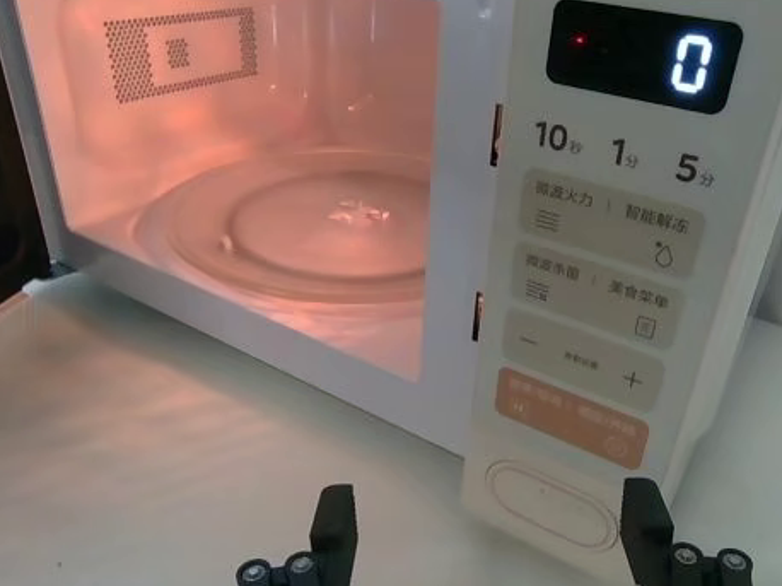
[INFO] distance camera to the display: 19 centimeters
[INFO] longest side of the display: 5 centimeters
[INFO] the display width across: 2 centimeters
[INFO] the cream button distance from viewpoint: 27 centimeters
